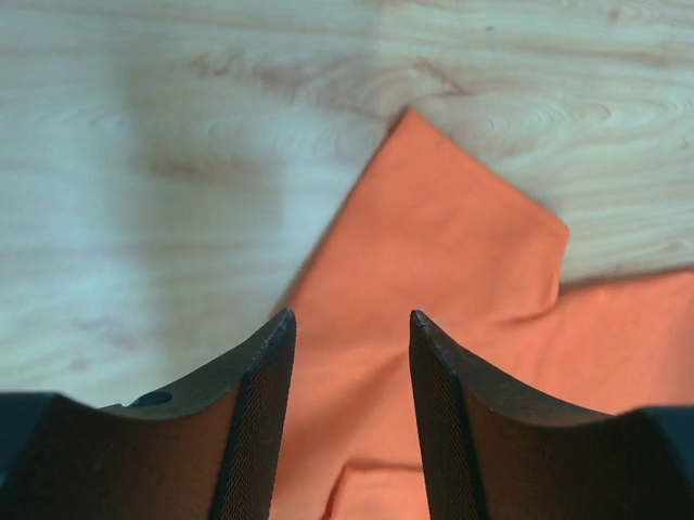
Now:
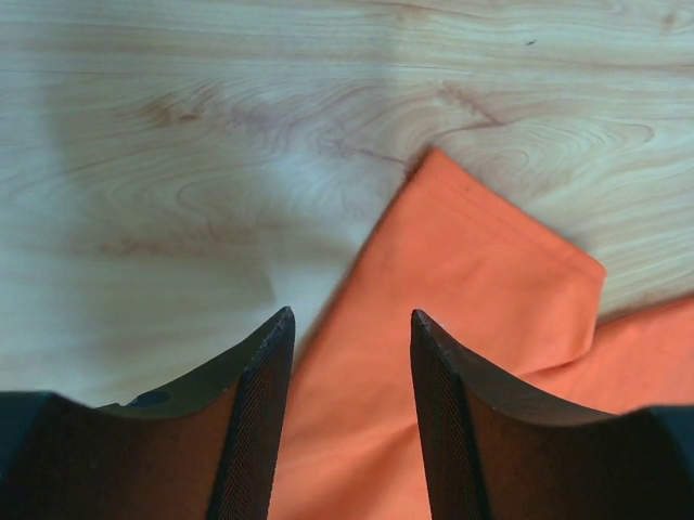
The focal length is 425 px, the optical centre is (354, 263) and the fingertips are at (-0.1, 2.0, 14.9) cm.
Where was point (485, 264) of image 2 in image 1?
[459, 215]
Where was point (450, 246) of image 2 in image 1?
[427, 195]
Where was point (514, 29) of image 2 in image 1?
[476, 17]
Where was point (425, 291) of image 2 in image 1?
[406, 233]
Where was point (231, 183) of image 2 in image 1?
[250, 125]
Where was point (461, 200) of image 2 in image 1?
[435, 157]
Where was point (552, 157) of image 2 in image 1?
[515, 126]
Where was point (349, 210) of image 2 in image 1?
[341, 155]
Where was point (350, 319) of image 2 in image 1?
[342, 248]
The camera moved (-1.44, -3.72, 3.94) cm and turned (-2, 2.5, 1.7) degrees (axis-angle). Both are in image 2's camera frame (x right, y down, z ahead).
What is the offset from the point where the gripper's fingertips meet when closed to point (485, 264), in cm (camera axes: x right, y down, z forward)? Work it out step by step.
Same point in image 1: (459, 215)
Lens distortion: small
With the camera's turn undone = (459, 215) rotated by (2, -2.5, -1.7) degrees = (438, 198)
Parallax in y = 198 - 264 = -66 px
Pixels from centre = 198 - 263 = -65 px
Depth = (focal length * move down - pixels from centre * move ahead) / parallax = (425 * (-3.72) - (-65) * 3.94) / (-66) = (-1581 - (-256.1)) / (-66) = -1324.9 / (-66) = 20.1 cm
Right of the camera = (x - centre x) * depth / focal length = (485 - 354) * 20.1 / 425 = 6.2 cm
Down from the camera = (y - centre y) * depth / focal length = (264 - 263) * 20.1 / 425 = 0.0 cm
Offset = (right, down, depth) - fingertips = (6.2, 0.0, 20.1) - (-0.1, 2.0, 14.9) = (6.3, -2.0, 5.2) cm
Between the fingers? no
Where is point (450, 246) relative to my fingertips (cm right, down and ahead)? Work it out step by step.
Same point in image 1: (427, 195)
Lens distortion: small
With the camera's turn undone = (427, 195) rotated by (2, -2.5, -1.7) degrees = (406, 178)
Parallax in y = 178 - 246 = -68 px
Pixels from centre = 178 - 263 = -85 px
Depth = (focal length * move down - pixels from centre * move ahead) / parallax = (425 * (-3.72) - (-85) * 3.94) / (-68) = (-1581 - (-334.9)) / (-68) = -1246.1 / (-68) = 18.3 cm
Right of the camera = (x - centre x) * depth / focal length = (450 - 354) * 18.3 / 425 = 4.1 cm
Down from the camera = (y - centre y) * depth / focal length = (246 - 263) * 18.3 / 425 = -0.7 cm
Offset = (right, down, depth) - fingertips = (4.1, -0.7, 18.3) - (-0.1, 2.0, 14.9) = (4.2, -2.7, 3.4) cm
Between the fingers? no
